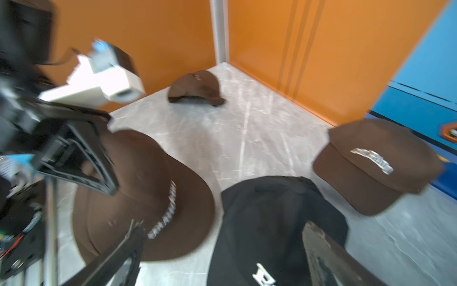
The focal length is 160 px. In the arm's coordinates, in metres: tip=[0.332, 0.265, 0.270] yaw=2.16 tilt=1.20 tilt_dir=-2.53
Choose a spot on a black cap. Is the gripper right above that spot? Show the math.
Black cap: at (259, 254)
Where the gripper would land: (232, 271)
Error right in the image ≈ 0.037 m
Error up in the image ≈ 0.011 m
Image right, in the arm's axes = (cos(yaw), sin(yaw)) = (cos(2.16), sin(2.16)) = (-0.556, 0.831)
Image up, in the arm's axes = (-sin(yaw), cos(yaw)) = (-0.831, -0.556)
Move = error right × image right + error up × image up = 0.037 × (-0.556, 0.831) + 0.011 × (-0.831, -0.556) = (-0.030, 0.025) m
Target = tip + move = (0.332, 0.265) + (-0.030, 0.025) = (0.302, 0.290) m
Length of the move = √((-0.030)² + 0.025²) = 0.039 m
Lined up (within 0.02 m)? 0.039 ≥ 0.02, so no
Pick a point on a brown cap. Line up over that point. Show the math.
Brown cap: at (375, 162)
Where the gripper would land: (232, 271)
Error right in the image ≈ 0.301 m
Error up in the image ≈ 0.166 m
Image right, in the arm's axes = (cos(yaw), sin(yaw)) = (cos(2.16), sin(2.16)) = (-0.556, 0.831)
Image up, in the arm's axes = (-sin(yaw), cos(yaw)) = (-0.831, -0.556)
Move = error right × image right + error up × image up = 0.301 × (-0.556, 0.831) + 0.166 × (-0.831, -0.556) = (-0.305, 0.158) m
Target = tip + move = (0.332, 0.265) + (-0.305, 0.158) = (0.027, 0.423) m
Length of the move = √((-0.305)² + 0.158²) = 0.343 m
Lined up before the move (within 0.02 m)? 0.343 ≥ 0.02, so no
